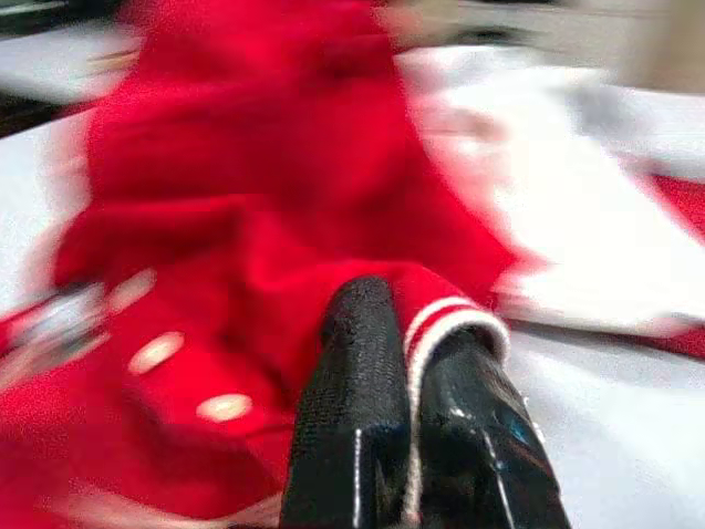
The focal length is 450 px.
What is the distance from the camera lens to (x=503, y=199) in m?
0.240

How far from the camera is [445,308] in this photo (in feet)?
0.239

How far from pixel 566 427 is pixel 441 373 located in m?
0.147

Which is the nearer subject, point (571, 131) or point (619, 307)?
point (619, 307)

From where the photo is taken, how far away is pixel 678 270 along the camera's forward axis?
20.7cm

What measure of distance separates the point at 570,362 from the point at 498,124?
0.151m

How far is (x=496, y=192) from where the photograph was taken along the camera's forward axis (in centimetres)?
24.7

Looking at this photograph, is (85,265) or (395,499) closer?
(395,499)

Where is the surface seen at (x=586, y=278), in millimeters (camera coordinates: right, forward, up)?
(109, 209, -7)

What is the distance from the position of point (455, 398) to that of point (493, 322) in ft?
0.058

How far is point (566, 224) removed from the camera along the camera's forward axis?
229 mm

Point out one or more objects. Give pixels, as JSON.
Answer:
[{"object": "red shirt", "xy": [276, 220]}]

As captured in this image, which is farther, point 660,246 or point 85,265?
point 660,246

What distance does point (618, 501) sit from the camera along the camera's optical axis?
0.513 ft

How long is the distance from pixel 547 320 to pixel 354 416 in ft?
0.605

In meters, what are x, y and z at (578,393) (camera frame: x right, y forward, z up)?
(0.097, 0.191, -0.055)

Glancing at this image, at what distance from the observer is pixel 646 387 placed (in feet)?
0.626

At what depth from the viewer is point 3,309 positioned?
0.239m
